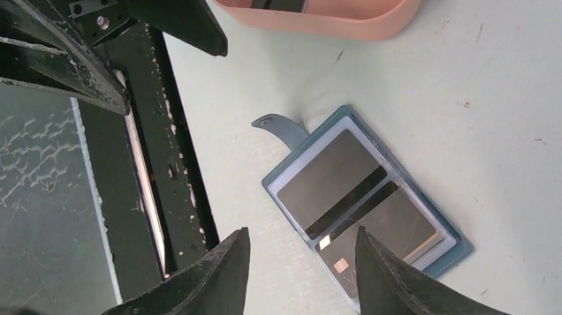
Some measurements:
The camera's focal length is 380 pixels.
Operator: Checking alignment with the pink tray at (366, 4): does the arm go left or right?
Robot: right
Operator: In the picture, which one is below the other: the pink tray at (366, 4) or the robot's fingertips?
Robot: the robot's fingertips
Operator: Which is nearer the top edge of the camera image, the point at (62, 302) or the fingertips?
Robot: the fingertips
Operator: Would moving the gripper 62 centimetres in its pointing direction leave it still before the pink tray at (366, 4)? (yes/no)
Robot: no
